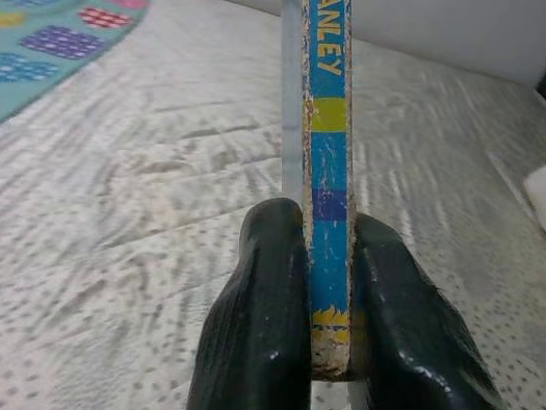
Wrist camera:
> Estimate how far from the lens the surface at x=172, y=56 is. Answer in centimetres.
It's 95.3 centimetres away.
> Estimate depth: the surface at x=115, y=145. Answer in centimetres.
I'd estimate 66.8 centimetres.
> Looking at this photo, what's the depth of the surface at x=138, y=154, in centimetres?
66.3 centimetres from the camera.
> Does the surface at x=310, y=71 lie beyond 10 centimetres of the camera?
No
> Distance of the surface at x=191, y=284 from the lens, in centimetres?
Close to 49.8 centimetres.
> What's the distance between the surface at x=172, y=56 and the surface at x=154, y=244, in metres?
Close to 0.575 metres.
